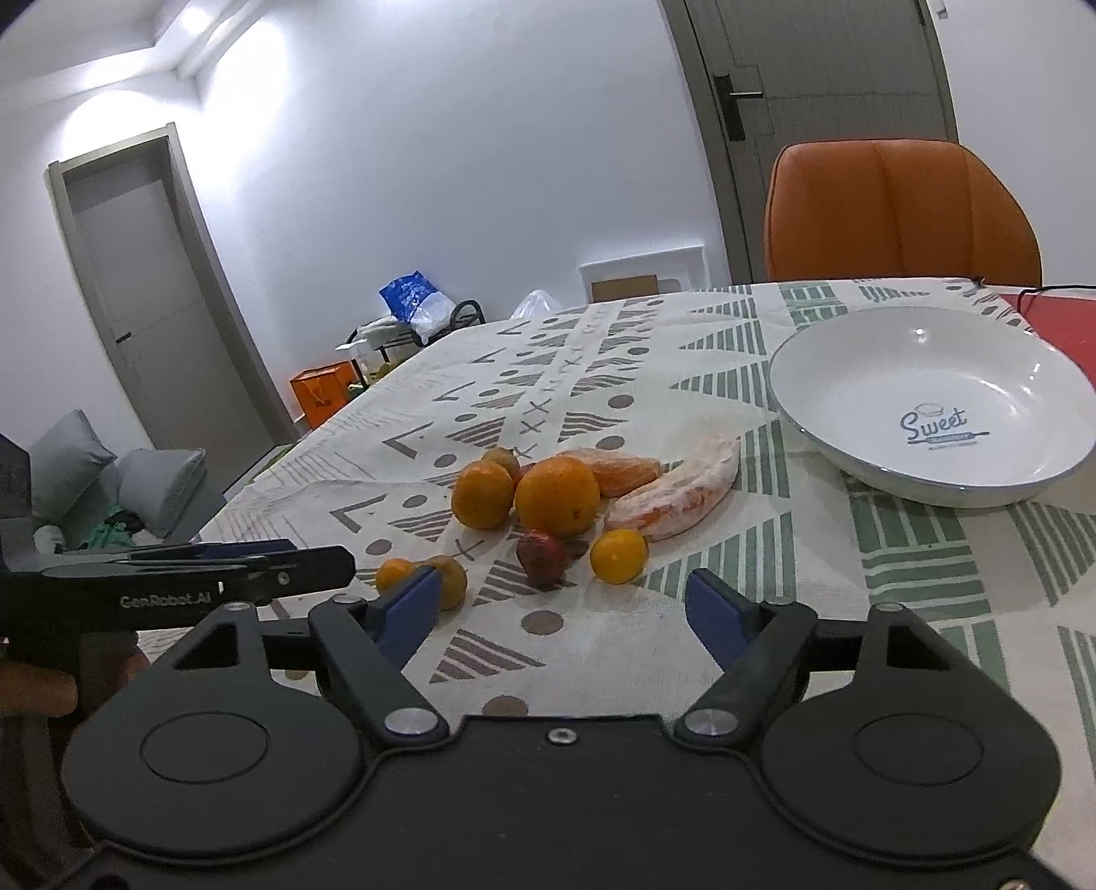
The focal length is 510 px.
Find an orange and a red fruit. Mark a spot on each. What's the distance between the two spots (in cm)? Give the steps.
Orange: pixel (557, 498), depth ≈ 24.9 cm
Red fruit: pixel (542, 554), depth ≈ 23.2 cm
Difference across the image ≈ 2.5 cm
Depth difference = 24.9 - 23.2 = 1.7 cm
Distance = √(difference across the image² + depth difference²) = √(2.5² + 1.7²) = 3.0 cm
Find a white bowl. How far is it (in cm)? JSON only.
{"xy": [938, 406], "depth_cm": 25.3}
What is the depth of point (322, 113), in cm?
172.0
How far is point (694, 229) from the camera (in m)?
1.60
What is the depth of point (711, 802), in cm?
4.3
